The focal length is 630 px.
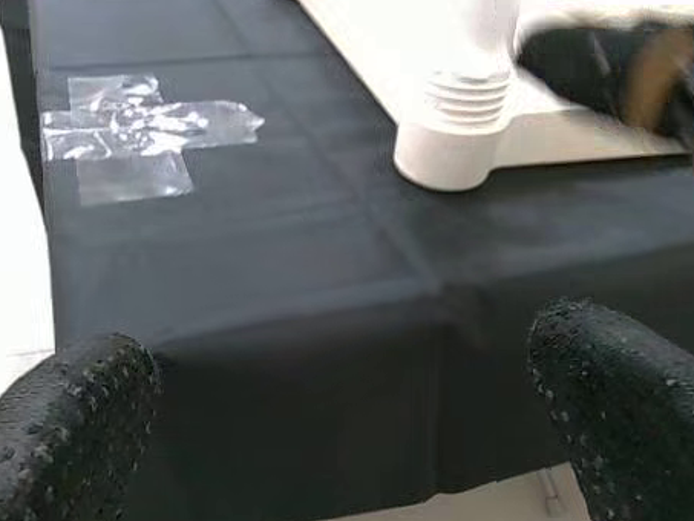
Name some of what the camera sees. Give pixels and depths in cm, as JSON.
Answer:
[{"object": "leg", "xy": [472, 71], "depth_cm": 29.6}]

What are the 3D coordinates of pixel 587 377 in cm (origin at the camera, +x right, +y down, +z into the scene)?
(3.3, 1.6, 8.7)

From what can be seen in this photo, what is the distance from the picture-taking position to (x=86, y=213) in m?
0.28

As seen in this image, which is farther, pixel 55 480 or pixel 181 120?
pixel 181 120

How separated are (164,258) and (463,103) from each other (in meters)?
0.16

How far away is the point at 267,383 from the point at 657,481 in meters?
0.19

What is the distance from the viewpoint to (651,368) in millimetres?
77

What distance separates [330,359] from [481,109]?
0.14 meters

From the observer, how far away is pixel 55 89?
36.0cm

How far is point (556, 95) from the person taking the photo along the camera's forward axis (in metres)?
0.27

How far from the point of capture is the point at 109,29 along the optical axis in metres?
0.44

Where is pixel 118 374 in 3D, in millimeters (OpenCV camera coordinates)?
(-32, 16, 84)

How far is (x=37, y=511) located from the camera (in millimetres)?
59

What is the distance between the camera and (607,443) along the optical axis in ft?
0.27

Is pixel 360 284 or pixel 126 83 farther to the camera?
pixel 126 83

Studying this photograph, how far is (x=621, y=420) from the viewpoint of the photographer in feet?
0.26

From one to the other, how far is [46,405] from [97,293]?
0.19 m
